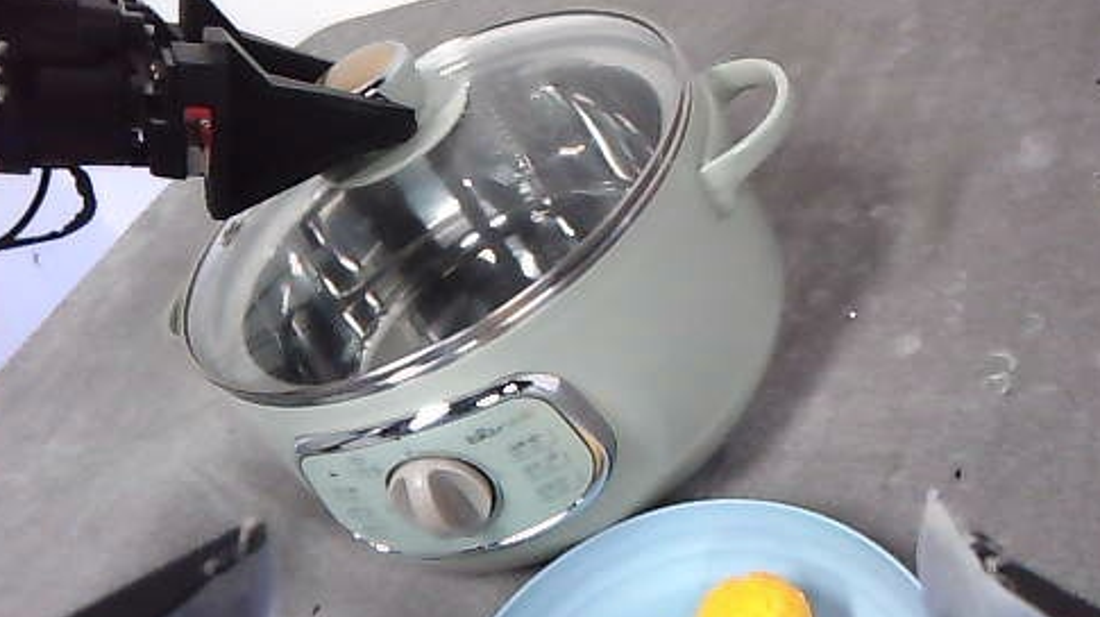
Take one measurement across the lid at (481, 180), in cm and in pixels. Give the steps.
Actual span ≈ 22.9 cm
Edges: (234, 391), (656, 31)
Apparent span = √((656 - 234)² + (391 - 31)²) = 555 px
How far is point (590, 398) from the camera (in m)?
0.372
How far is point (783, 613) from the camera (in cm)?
33.8
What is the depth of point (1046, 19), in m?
0.553
